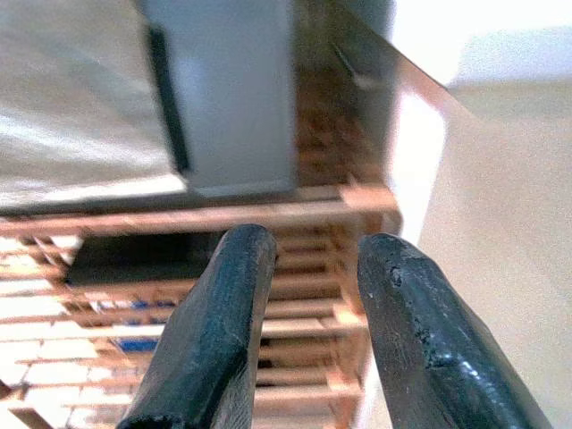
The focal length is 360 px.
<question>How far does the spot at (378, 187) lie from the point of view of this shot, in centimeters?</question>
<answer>approx. 41.1 cm</answer>
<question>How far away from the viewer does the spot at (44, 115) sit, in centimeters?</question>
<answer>approx. 30.2 cm</answer>
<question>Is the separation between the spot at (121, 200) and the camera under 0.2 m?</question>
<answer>no</answer>
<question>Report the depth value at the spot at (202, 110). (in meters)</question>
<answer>approx. 0.330 m</answer>
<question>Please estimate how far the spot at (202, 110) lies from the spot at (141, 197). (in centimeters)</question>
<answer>approx. 11.8 cm</answer>
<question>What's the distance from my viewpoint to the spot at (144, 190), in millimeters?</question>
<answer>approx. 363 mm</answer>
